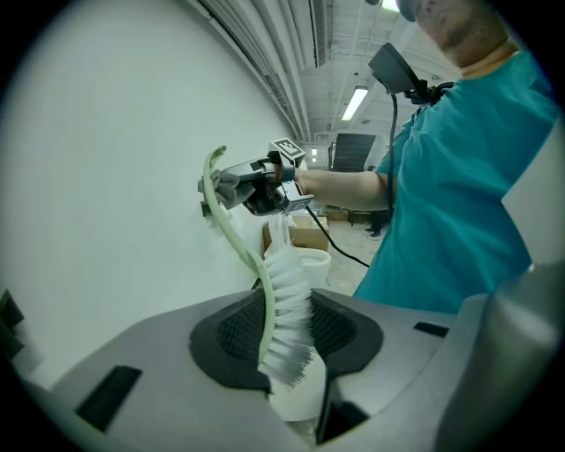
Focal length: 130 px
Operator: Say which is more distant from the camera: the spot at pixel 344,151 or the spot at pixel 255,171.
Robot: Ranking the spot at pixel 344,151 and the spot at pixel 255,171 by depth, the farther comes out as the spot at pixel 344,151.
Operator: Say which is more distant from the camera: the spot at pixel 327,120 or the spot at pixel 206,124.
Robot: Ranking the spot at pixel 327,120 and the spot at pixel 206,124 by depth, the farther comes out as the spot at pixel 327,120.
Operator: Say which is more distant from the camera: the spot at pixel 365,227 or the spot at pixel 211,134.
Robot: Ranking the spot at pixel 365,227 and the spot at pixel 211,134 by depth, the farther comes out as the spot at pixel 365,227.
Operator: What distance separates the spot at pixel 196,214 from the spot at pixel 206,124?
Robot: Taking depth into account, the spot at pixel 196,214 and the spot at pixel 206,124 are 597 mm apart.
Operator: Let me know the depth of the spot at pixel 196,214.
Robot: Relative to the camera, the spot at pixel 196,214 sits at a depth of 717 mm.
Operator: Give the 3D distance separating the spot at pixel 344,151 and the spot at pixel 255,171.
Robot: From the spot at pixel 344,151 to the spot at pixel 255,171 it is 5095 mm.
